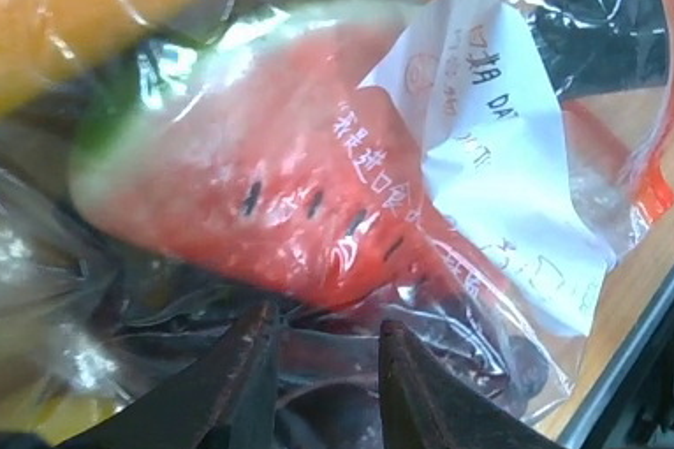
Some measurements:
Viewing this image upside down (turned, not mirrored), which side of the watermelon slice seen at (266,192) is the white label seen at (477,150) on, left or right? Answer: left
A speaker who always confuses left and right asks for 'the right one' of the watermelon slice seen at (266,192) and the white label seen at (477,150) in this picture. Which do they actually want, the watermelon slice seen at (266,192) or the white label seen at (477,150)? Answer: the watermelon slice
